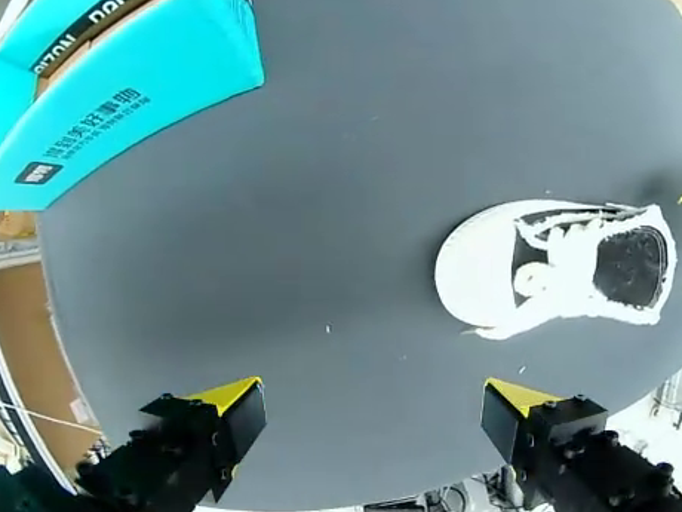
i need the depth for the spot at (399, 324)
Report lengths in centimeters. 26.0 cm
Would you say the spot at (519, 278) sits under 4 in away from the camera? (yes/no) no
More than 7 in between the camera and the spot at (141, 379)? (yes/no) yes
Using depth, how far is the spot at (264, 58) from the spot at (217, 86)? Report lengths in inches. 2.2 in
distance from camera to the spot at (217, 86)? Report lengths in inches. 8.8 in
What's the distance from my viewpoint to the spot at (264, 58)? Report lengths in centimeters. 24.6 cm
